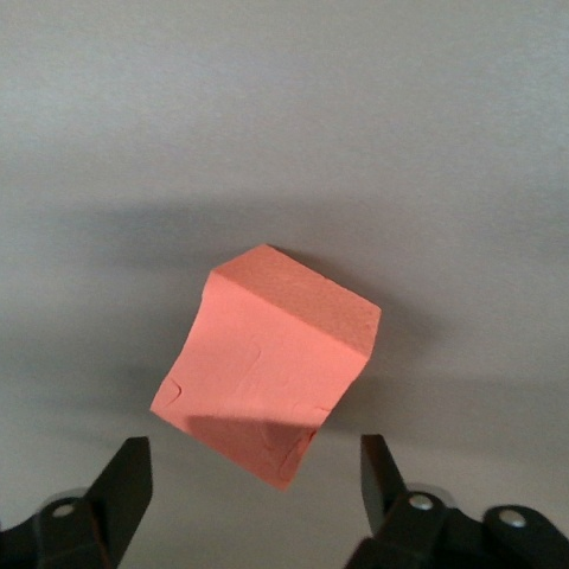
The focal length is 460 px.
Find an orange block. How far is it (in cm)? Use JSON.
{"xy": [281, 338], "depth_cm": 15.0}
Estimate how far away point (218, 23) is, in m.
0.191
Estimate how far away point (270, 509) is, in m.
0.247
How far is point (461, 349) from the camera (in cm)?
20.4
